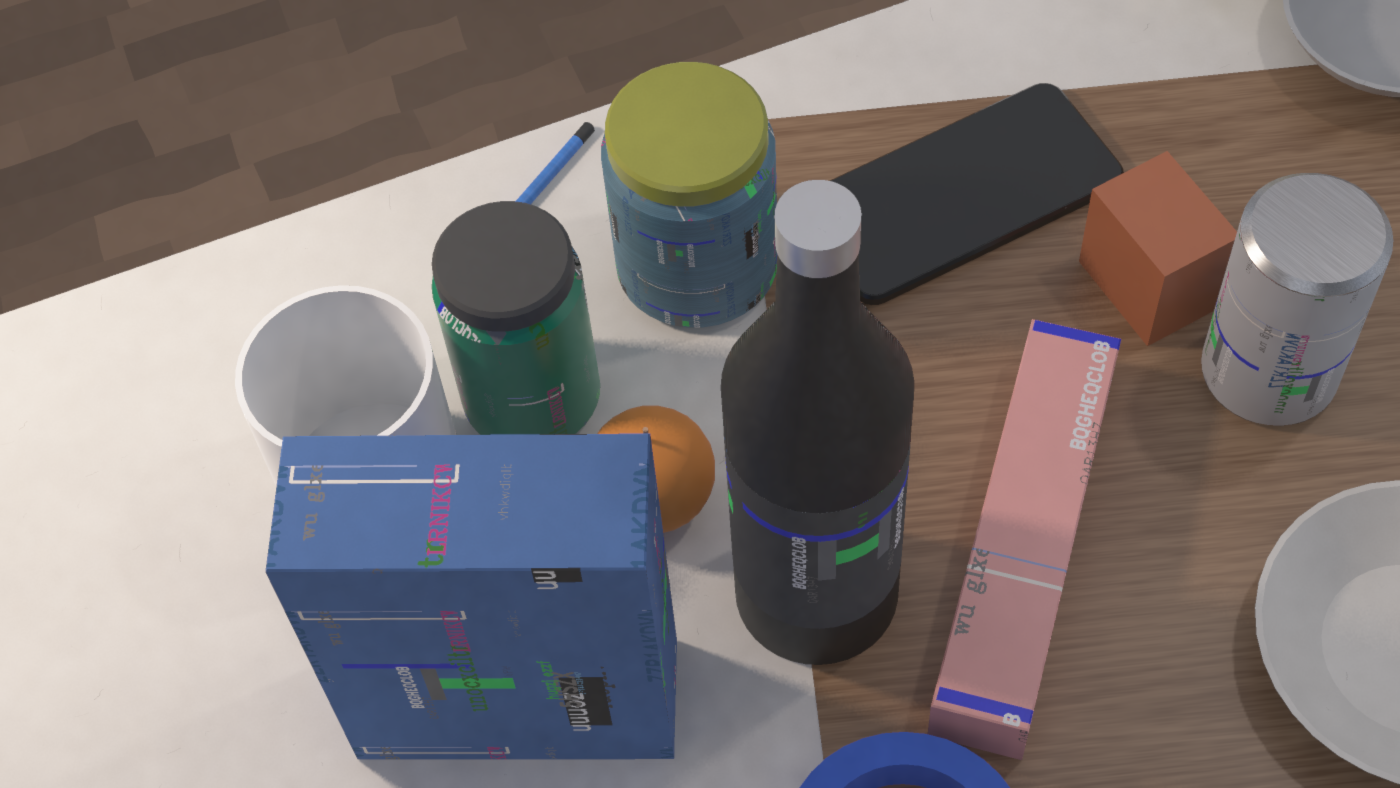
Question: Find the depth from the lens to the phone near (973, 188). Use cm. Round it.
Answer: approx. 112 cm

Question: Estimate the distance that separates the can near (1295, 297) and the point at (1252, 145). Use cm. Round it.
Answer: approx. 20 cm

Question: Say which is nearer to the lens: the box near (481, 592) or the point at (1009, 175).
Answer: the box near (481, 592)

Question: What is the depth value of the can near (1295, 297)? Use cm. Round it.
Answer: approx. 95 cm

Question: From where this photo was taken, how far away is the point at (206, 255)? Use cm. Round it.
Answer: approx. 113 cm

